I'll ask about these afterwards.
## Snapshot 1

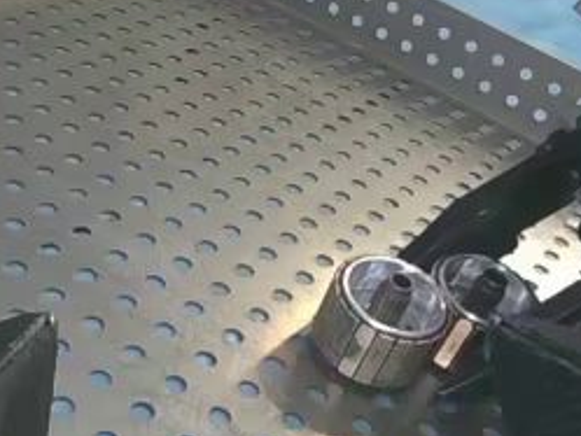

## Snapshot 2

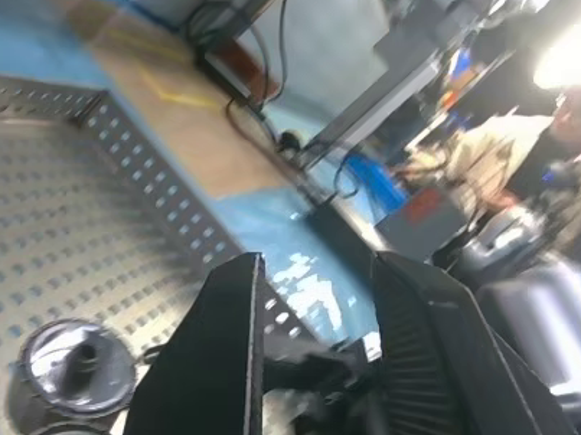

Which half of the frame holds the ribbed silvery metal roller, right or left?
left
